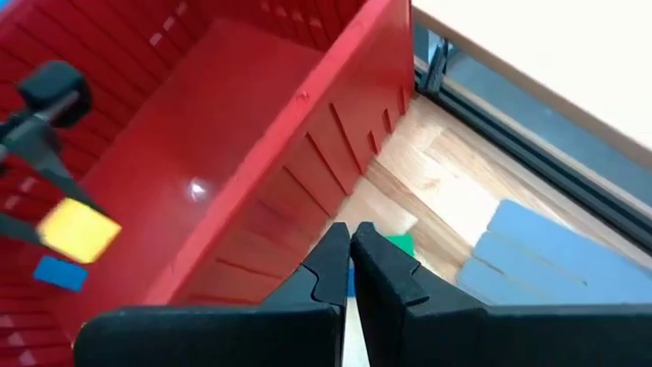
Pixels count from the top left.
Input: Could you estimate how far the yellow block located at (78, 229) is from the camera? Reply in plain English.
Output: Roughly 25.9 cm.
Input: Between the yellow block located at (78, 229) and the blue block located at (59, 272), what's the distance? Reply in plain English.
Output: Close to 28.5 cm.
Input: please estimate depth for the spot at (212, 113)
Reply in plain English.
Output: It's about 50.3 cm away.
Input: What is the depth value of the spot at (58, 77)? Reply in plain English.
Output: The depth is 26.3 cm.
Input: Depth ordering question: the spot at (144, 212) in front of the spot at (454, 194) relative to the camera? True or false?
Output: false
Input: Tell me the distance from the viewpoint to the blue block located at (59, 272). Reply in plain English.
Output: Estimated at 46.2 cm.
